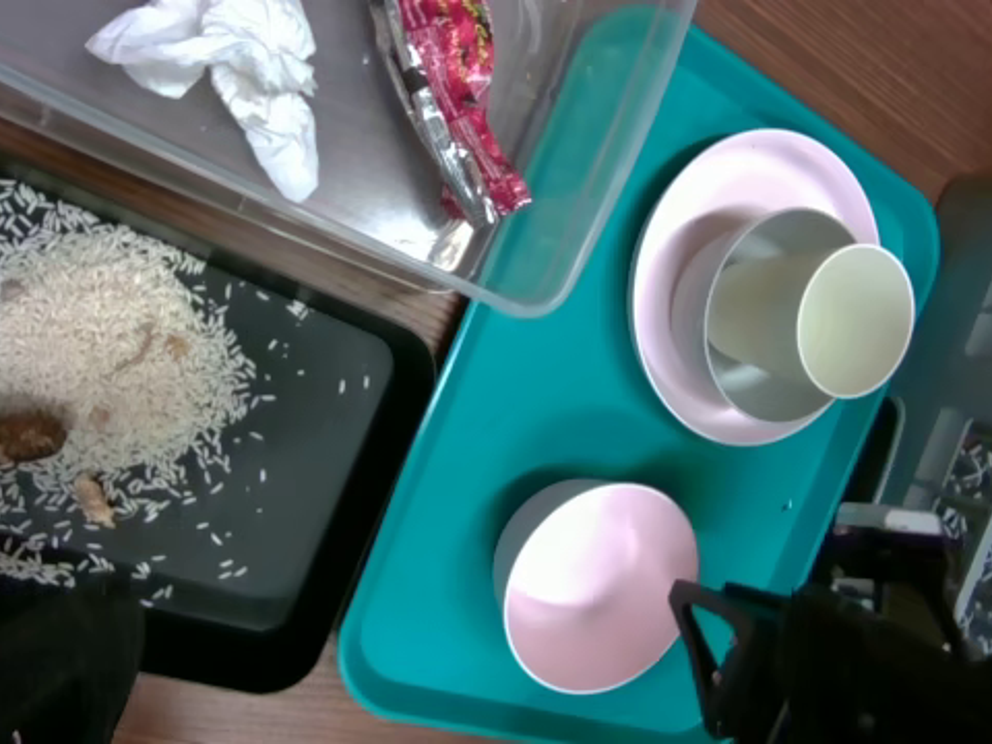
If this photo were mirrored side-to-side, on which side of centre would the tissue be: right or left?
right
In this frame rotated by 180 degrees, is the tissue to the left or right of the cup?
right
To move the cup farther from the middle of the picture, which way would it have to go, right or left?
right
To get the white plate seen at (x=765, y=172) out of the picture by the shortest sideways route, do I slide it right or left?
right
